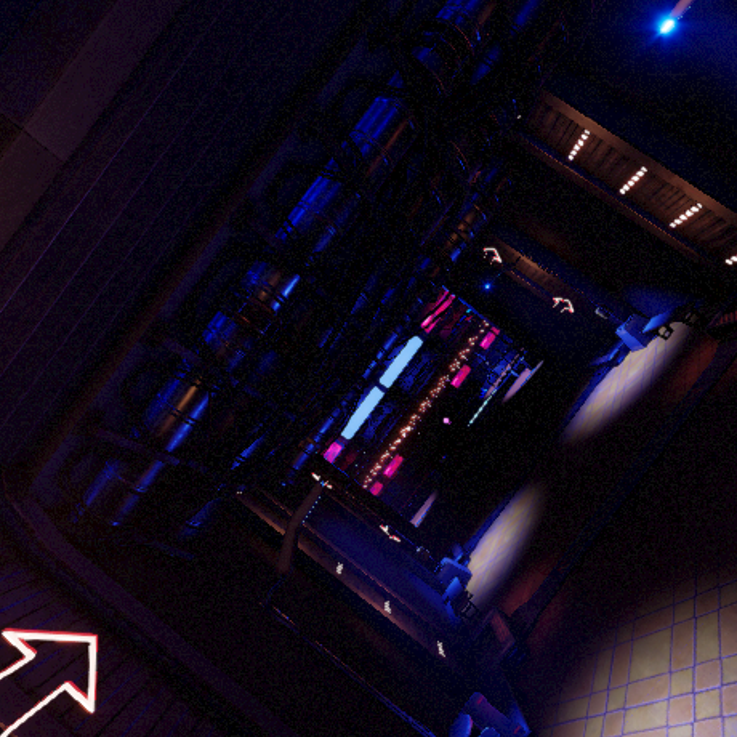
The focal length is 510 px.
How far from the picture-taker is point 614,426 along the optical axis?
16963 millimetres

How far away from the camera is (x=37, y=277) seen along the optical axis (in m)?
4.81

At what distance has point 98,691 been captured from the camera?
4.82m

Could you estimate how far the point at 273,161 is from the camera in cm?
689

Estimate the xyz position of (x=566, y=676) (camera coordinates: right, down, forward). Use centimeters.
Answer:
(394, 620, 1001)

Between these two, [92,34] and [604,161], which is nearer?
[92,34]

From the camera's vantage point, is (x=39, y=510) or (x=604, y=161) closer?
(x=39, y=510)

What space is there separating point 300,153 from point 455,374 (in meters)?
47.3

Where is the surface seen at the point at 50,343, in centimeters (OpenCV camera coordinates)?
(-350, -26, 550)

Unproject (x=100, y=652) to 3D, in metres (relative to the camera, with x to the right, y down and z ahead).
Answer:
(-2.97, 3.15, 5.29)

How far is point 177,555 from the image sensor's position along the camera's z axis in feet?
27.8

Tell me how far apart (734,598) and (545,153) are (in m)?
12.2

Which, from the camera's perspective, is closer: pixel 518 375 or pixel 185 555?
pixel 185 555

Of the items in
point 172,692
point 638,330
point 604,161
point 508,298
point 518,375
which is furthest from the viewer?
point 518,375

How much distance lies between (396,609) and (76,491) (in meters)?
9.33

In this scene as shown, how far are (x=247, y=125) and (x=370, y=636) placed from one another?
10.5 meters

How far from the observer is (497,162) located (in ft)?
58.6

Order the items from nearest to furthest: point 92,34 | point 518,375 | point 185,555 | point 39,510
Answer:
point 92,34
point 39,510
point 185,555
point 518,375

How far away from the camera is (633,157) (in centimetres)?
1339

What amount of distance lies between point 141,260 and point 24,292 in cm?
151

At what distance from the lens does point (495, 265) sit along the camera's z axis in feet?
82.1

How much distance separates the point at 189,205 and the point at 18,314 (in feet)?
7.69

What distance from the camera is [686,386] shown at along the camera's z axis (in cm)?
1446
